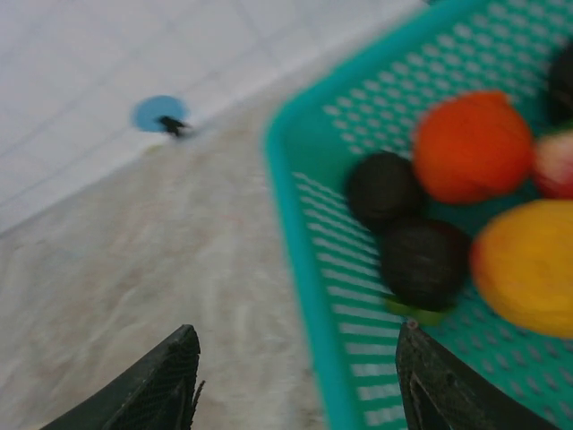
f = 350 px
range to the point at (261,296): 0.323 m
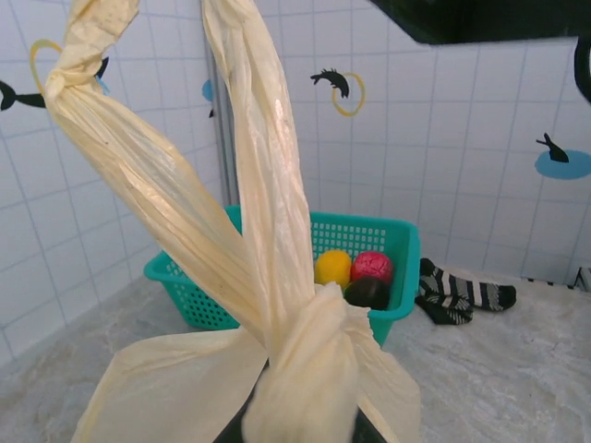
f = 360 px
range to the point at (120,302): 0.594 m
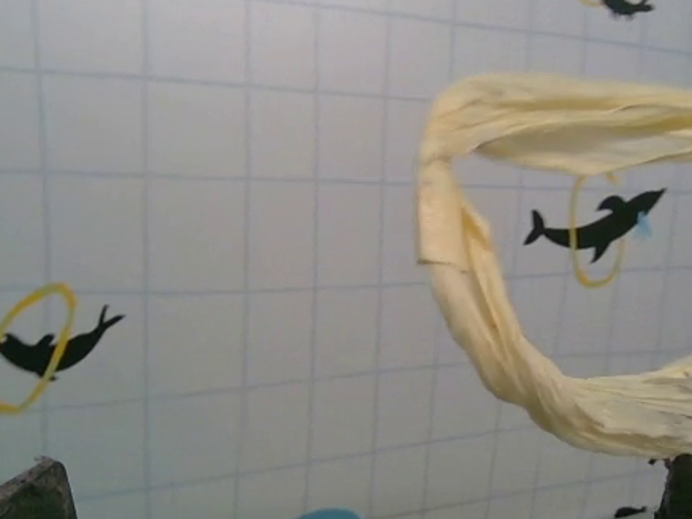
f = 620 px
range to the point at (102,234): 0.481 m
